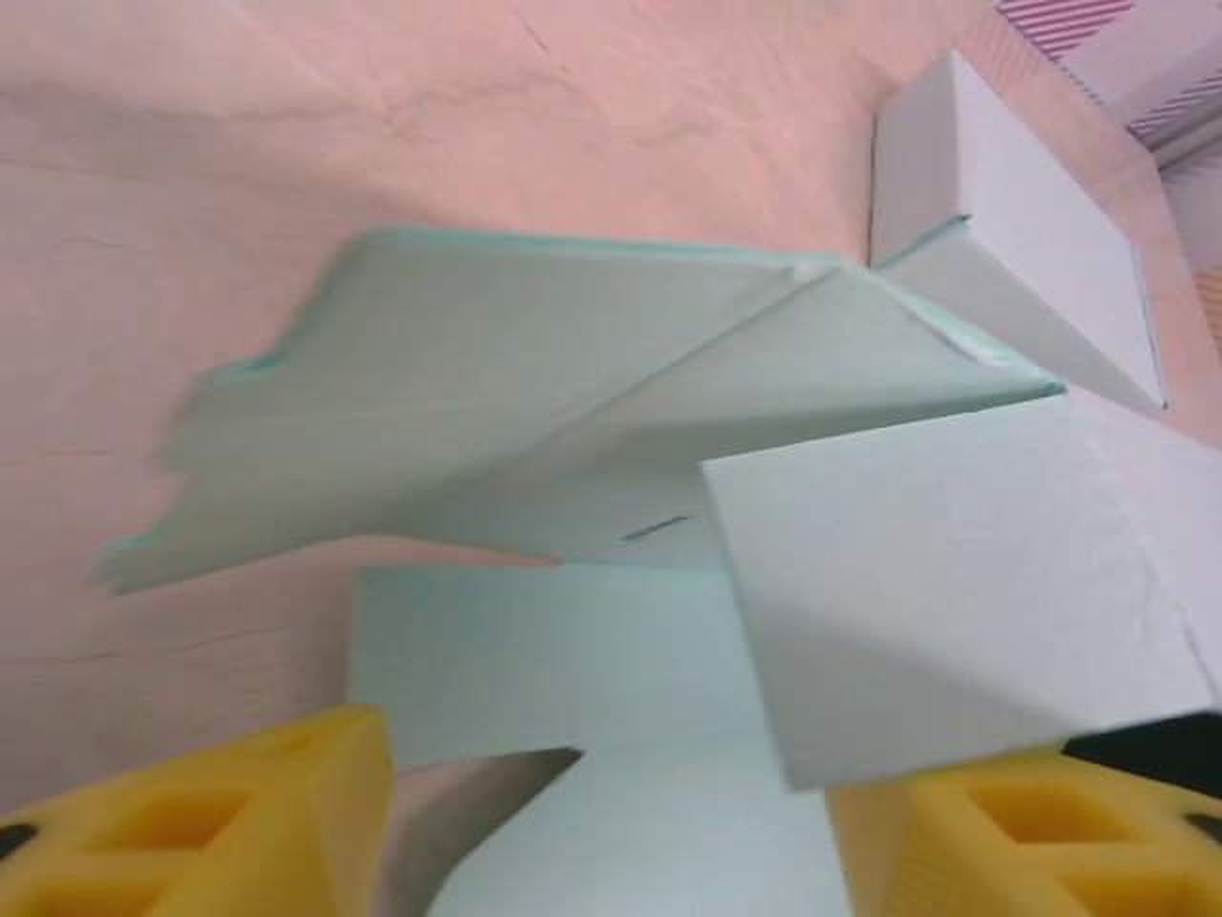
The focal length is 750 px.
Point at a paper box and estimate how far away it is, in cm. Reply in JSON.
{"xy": [982, 228], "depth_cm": 27.4}
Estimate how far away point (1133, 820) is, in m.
0.063
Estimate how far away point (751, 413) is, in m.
0.091
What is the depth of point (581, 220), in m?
0.214
